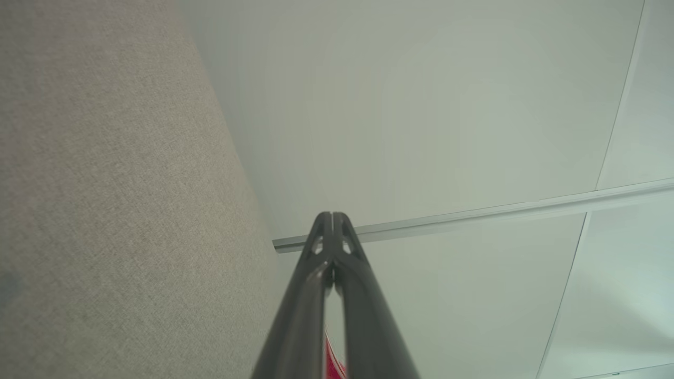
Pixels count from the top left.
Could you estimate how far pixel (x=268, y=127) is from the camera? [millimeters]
672 mm

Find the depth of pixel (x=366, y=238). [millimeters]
818 mm

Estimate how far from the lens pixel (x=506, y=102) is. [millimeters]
608 mm

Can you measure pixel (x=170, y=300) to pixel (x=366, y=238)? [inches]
26.0 in

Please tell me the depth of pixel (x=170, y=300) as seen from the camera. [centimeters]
20.0 cm

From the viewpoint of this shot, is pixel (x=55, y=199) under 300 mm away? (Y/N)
Y

